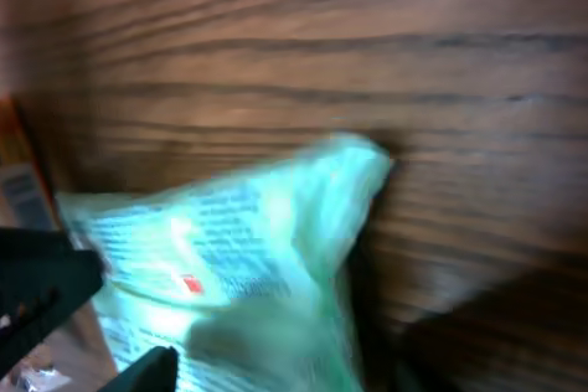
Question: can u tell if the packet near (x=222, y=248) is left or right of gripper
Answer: Left

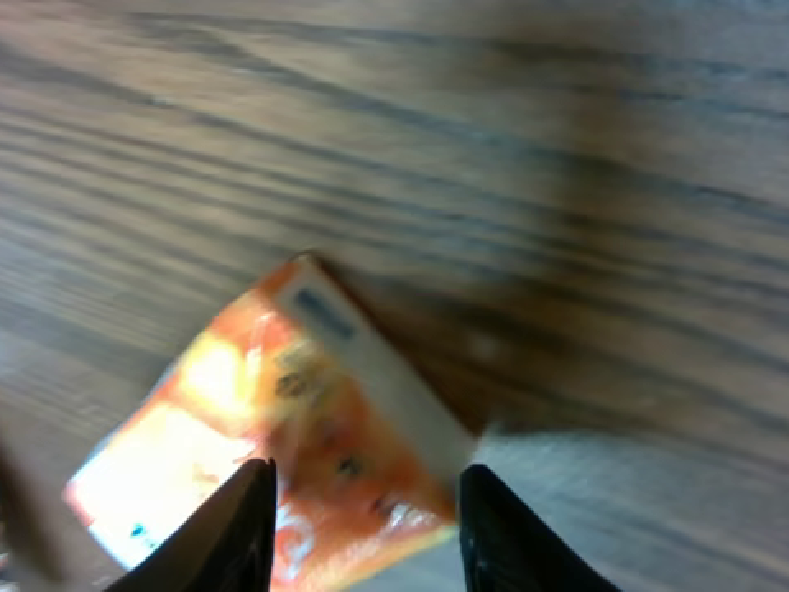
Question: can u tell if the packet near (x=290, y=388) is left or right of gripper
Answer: Left

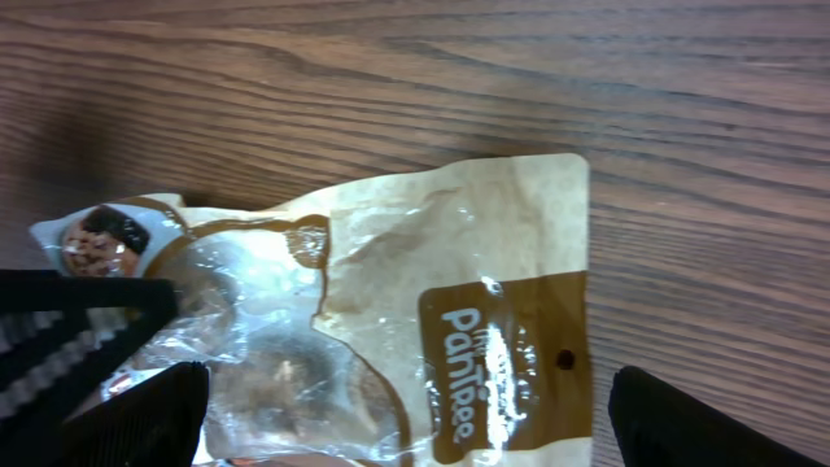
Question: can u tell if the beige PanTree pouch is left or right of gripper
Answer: Left

